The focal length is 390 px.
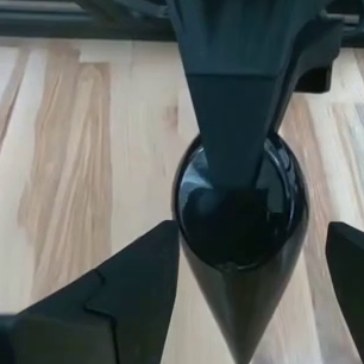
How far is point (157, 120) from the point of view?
1.057ft

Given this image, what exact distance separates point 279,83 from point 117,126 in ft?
0.732

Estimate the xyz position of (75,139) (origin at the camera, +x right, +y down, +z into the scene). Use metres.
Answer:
(-0.083, -0.034, 0.312)

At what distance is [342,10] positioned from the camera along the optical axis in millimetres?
366

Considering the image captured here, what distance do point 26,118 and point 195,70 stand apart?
24.6 cm

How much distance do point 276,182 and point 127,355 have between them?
2.33 inches

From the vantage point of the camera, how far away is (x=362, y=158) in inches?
11.90

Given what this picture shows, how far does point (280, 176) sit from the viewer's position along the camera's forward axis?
10.6 centimetres

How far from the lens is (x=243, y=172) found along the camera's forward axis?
10.9 cm

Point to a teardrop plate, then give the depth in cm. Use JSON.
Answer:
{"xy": [238, 219], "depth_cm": 10.3}

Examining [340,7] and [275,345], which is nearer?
[275,345]

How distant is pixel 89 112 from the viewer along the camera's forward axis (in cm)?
32.6

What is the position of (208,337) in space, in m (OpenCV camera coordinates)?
(0.017, 0.094, 0.237)

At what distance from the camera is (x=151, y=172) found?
29.7 centimetres

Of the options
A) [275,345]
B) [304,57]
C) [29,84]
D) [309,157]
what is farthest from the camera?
[29,84]

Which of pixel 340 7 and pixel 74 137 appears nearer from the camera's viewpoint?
pixel 74 137

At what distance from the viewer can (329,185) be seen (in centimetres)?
29.0
